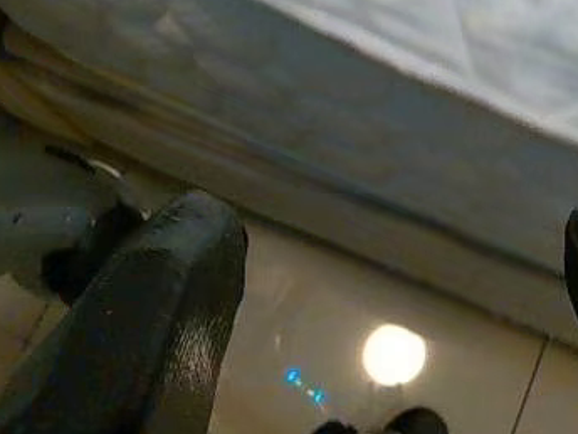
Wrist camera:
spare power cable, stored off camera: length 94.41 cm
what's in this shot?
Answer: A tilted close-up of dark, rubbery-looking gripper parts over a shiny tiled surface, with a long pale piece with a whitish top running across the upper part.
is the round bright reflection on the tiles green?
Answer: No, the round reflection is a warm white.
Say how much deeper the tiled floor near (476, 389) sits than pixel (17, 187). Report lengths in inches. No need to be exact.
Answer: roughly 14in
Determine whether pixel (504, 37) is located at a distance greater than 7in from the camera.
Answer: yes
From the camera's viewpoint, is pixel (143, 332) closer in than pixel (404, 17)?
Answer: yes
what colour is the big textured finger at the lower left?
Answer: It's black.
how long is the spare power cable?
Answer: 94.41 cm
